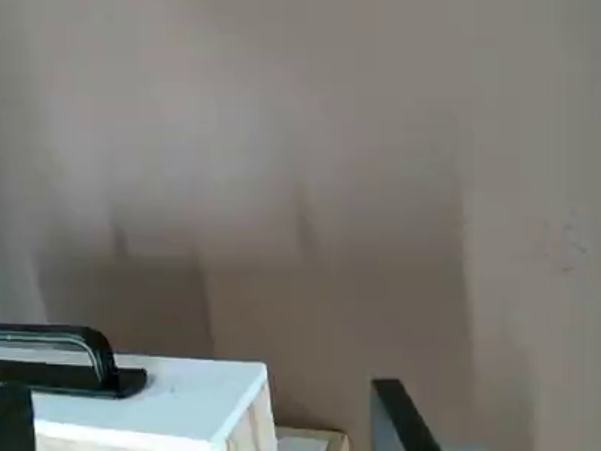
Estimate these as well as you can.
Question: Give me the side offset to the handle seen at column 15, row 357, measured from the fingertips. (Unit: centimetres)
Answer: Lining my fingers up with the handle seen at column 15, row 357 takes a sideways move of 13.8 cm left.

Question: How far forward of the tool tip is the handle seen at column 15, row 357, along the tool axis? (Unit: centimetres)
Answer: Along the gripper's pointing direction, the handle seen at column 15, row 357 lies ahead of the fingertips by 21.1 cm.

